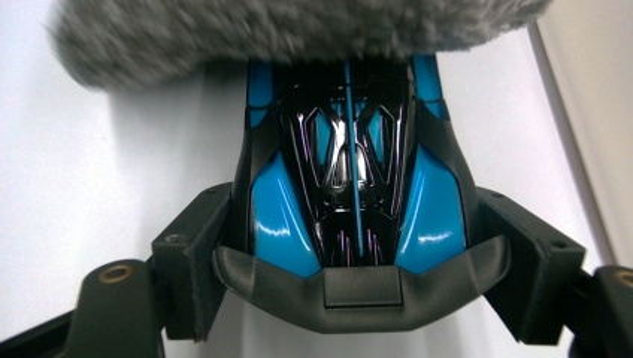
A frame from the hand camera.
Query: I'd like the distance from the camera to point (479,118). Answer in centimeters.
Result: 17.1 centimeters.
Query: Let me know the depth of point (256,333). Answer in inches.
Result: 4.4 inches.
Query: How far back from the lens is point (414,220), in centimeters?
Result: 7.2 centimeters.
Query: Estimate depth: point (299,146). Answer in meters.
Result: 0.077 meters.
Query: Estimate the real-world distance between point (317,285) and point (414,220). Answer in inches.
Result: 1.0 inches.
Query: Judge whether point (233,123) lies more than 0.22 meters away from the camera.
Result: No.
